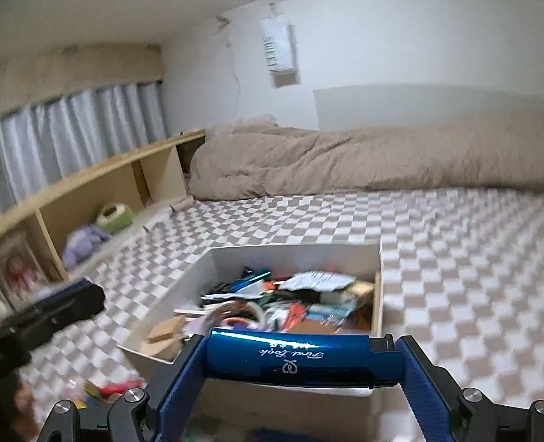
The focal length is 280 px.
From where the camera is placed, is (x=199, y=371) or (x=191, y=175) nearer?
(x=199, y=371)

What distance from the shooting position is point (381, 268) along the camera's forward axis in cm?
38.2

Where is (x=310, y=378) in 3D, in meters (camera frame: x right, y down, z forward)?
(0.014, 0.058, 0.090)

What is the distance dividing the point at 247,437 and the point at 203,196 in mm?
1021

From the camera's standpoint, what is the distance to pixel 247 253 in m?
0.482

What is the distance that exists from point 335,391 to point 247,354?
0.131 meters

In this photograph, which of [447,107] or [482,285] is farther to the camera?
[447,107]

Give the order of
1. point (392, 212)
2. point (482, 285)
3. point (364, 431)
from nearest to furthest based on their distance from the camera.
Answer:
point (364, 431) < point (482, 285) < point (392, 212)

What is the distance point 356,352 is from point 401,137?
104.2cm

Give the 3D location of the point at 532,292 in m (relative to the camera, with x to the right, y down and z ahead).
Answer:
(0.459, 0.105, 0.315)

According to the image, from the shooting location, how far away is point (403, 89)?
3.378ft

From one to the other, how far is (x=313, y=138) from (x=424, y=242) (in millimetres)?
690

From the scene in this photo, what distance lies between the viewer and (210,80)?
1.341 m

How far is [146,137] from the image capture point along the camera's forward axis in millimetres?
1358

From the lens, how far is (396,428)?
0.698ft

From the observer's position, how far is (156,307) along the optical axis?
366mm

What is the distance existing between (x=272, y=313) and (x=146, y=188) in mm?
1198

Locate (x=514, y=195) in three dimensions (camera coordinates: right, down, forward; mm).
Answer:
(809, -129, 672)

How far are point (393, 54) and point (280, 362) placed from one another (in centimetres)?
131.2

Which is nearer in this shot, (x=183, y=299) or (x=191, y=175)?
(x=183, y=299)

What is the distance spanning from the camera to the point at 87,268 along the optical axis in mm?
753

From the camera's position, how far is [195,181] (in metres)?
1.206

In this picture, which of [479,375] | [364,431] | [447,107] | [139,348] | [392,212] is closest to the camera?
[364,431]
